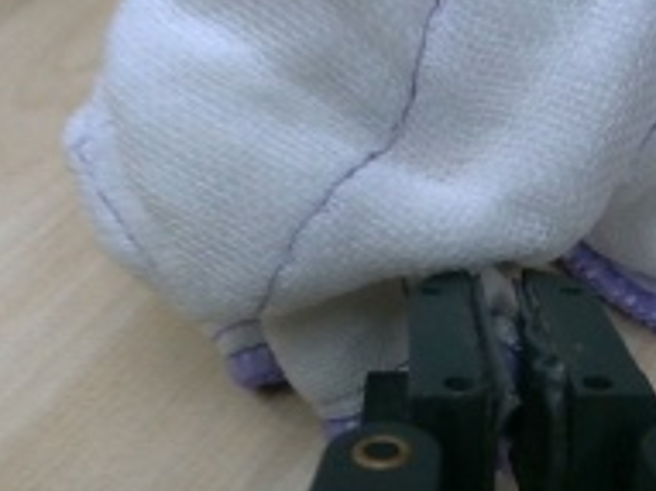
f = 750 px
Question: In this picture, how far from the camera is the point at (x=372, y=149)?
(a) 94 mm (b) 45 mm
Answer: (a) 94 mm

Question: Which of the point at (x=108, y=420) or the point at (x=510, y=18) is the shorter distance from the camera?
(a) the point at (x=108, y=420) (b) the point at (x=510, y=18)
Answer: (b) the point at (x=510, y=18)

Question: How much deeper does the point at (x=293, y=451) sit in the image than the point at (x=472, y=441)?
(a) 84 mm (b) 149 mm (c) 47 mm (d) 267 mm
Answer: (c) 47 mm

Question: distance from the point at (x=293, y=451) to the point at (x=372, y=149)?
(a) 55 mm (b) 33 mm
Answer: (a) 55 mm

